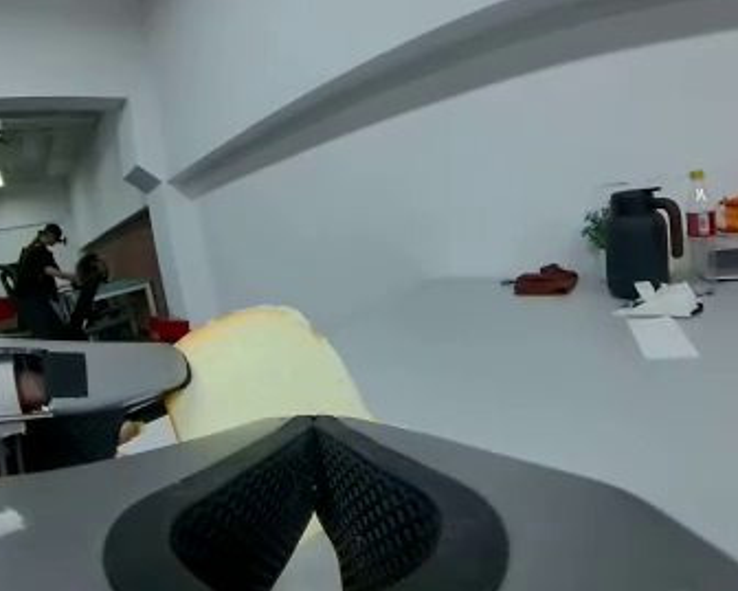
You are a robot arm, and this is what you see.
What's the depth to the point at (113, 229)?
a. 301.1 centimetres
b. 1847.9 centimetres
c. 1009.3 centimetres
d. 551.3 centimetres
a
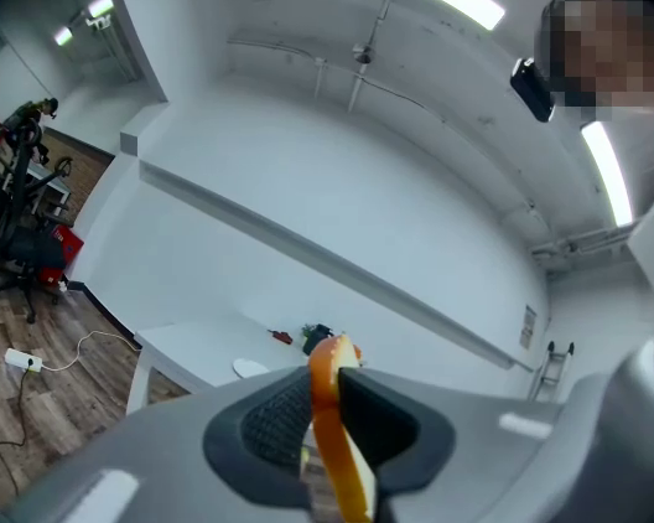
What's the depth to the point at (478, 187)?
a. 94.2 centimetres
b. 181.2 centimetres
b
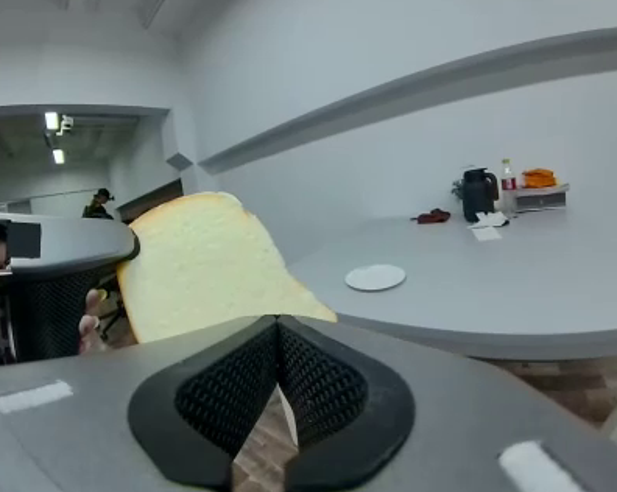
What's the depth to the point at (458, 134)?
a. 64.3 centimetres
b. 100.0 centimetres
b
